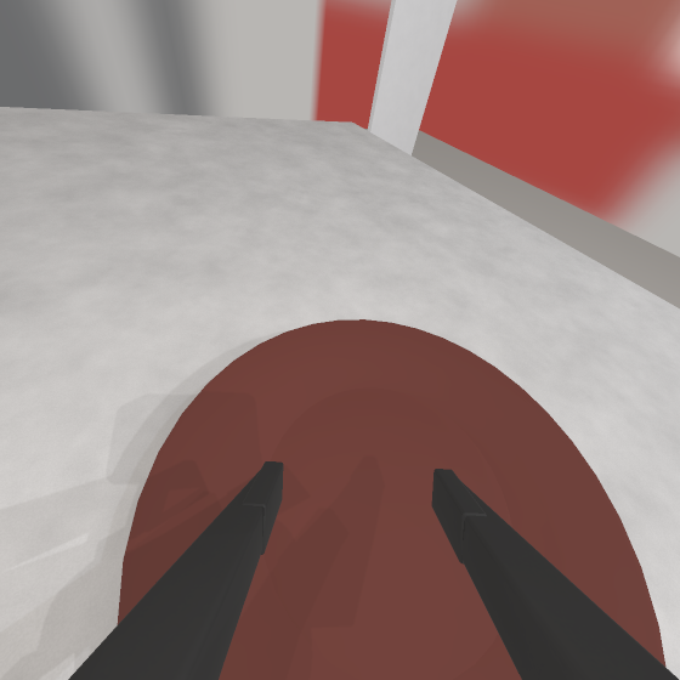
Of pixel [679, 595] and the plate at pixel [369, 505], the one closer to the gripper's fingertips is the plate.
The displacement from the fingertips to pixel [460, 323] in the end-effector frame is 11 centimetres right, 7 centimetres up and 17 centimetres forward.
To point right at pixel [318, 509], I need to shift 2 centimetres left and 3 centimetres down.
Ignoring sideways offset, pixel [318, 509] is ahead of the fingertips along the tool axis by 3 centimetres.
